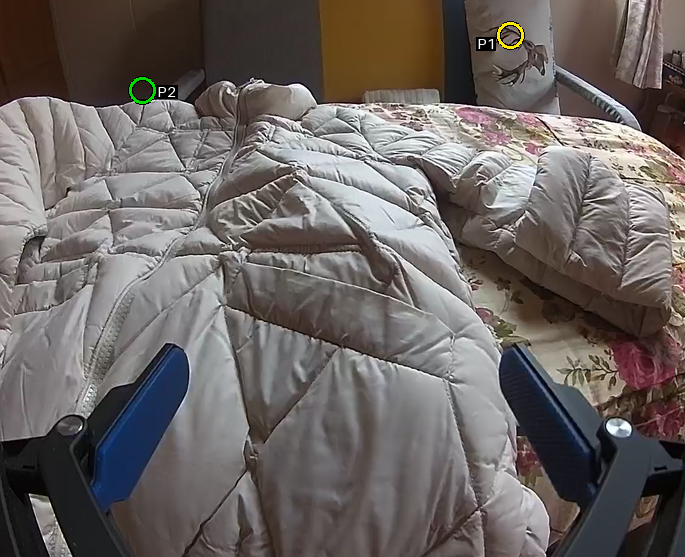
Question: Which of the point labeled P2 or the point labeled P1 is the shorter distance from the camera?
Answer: The point labeled P1 is nearer.

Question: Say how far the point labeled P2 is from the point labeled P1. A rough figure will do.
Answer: Around 137 centimetres.

